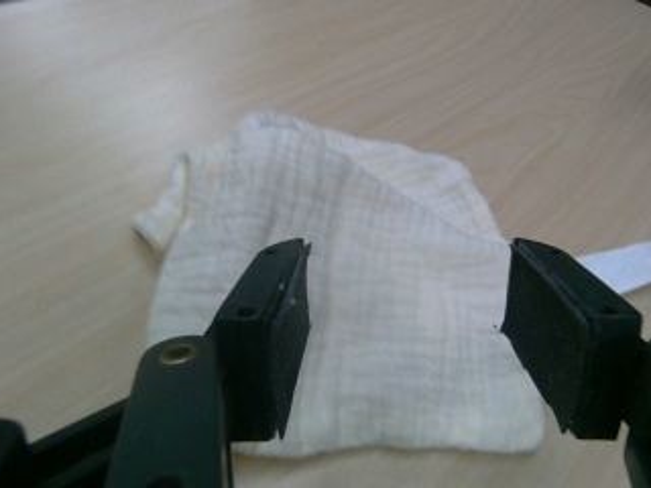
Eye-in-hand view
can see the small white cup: NO
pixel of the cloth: (383, 245)
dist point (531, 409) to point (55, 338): 0.216m
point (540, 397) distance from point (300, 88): 0.258m
